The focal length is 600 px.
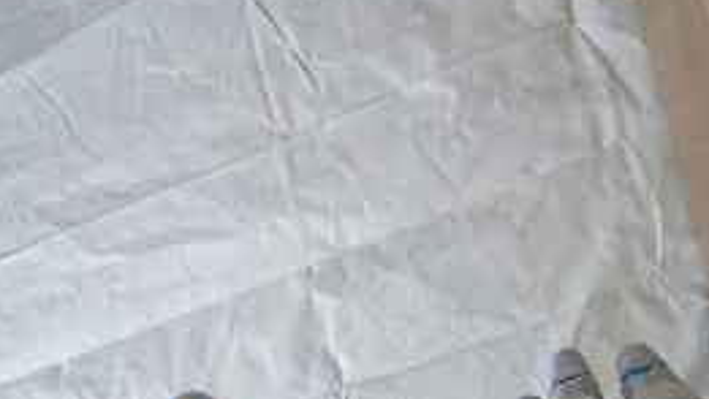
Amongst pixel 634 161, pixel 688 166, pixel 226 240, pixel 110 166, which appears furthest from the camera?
pixel 110 166

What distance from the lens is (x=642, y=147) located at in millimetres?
500

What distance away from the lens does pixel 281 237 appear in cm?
59.8

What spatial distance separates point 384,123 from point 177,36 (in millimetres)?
252

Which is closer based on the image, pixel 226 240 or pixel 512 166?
pixel 512 166

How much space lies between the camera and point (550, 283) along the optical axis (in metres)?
0.498

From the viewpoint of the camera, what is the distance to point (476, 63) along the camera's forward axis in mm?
567

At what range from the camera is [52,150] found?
0.725 m

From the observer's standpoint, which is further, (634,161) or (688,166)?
(634,161)

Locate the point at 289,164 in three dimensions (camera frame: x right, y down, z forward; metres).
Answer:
(-0.059, -0.028, 0.612)

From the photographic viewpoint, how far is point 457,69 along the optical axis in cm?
57.2

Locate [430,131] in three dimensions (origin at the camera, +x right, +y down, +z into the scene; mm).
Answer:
(73, -55, 568)

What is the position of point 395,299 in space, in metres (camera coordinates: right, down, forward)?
(0.039, 0.085, 0.541)

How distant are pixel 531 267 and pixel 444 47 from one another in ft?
0.679

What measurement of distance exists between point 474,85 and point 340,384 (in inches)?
10.98

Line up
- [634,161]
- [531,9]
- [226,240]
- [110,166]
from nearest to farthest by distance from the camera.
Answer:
[634,161], [531,9], [226,240], [110,166]

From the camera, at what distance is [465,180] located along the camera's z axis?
54.6 centimetres

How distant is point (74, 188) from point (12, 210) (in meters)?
0.084

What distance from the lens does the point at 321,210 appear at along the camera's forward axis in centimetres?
58.9

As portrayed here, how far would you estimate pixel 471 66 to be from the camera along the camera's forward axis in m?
0.568

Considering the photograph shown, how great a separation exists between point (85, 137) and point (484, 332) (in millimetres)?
478

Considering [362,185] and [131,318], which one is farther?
[131,318]

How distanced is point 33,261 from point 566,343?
0.566 metres
